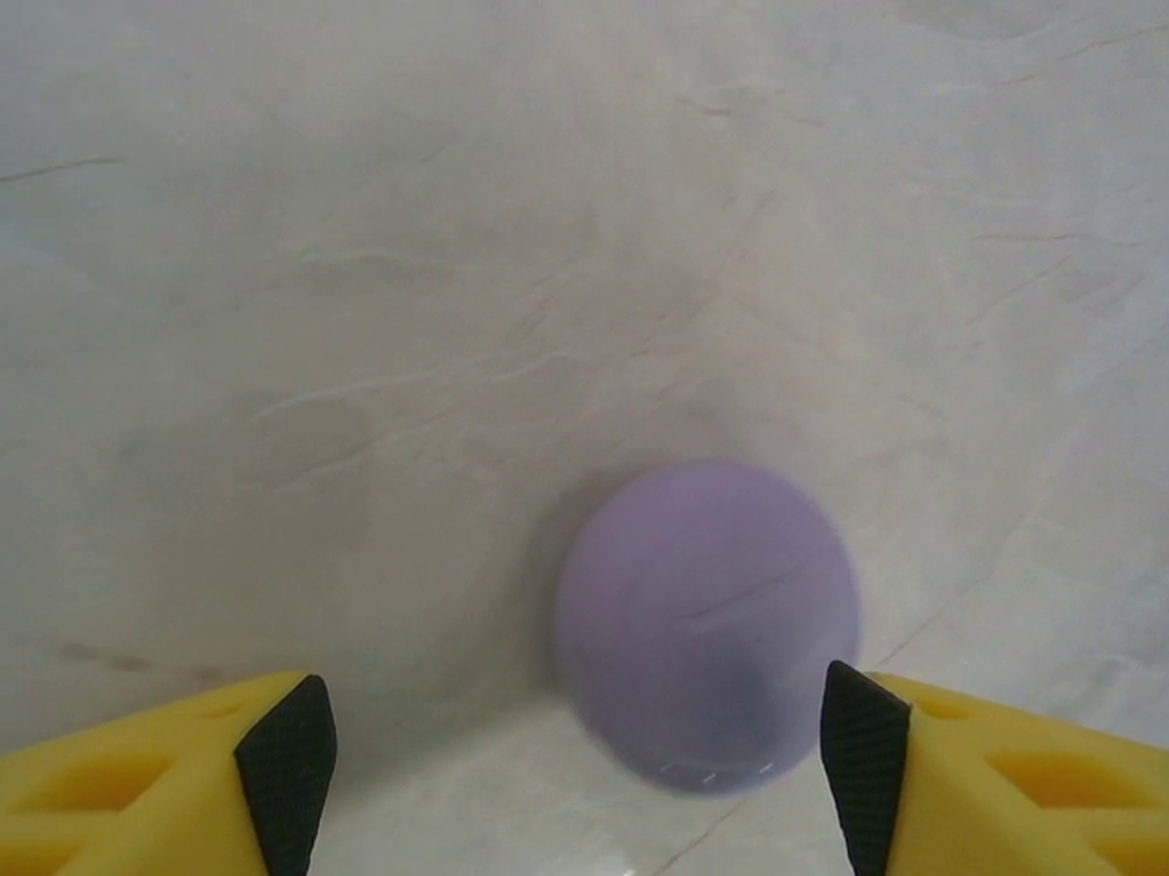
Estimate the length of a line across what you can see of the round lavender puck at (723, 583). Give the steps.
Real size ~ 5.0 cm
Edges: (632, 771), (777, 475)
Size in the image = sqrt((777 - 632)**2 + (771 - 475)**2) = 330 px
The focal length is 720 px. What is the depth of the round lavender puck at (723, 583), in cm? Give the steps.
Depth = focal length * real size / size in the image = 720 * 5.0 / 330 = 10.9 cm
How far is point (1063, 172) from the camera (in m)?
0.163
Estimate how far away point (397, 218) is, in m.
0.103
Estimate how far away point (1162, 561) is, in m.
0.172
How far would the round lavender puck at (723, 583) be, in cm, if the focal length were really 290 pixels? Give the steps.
Depth = focal length * real size / size in the image = 290 * 5.0 / 330 = 4.4 cm
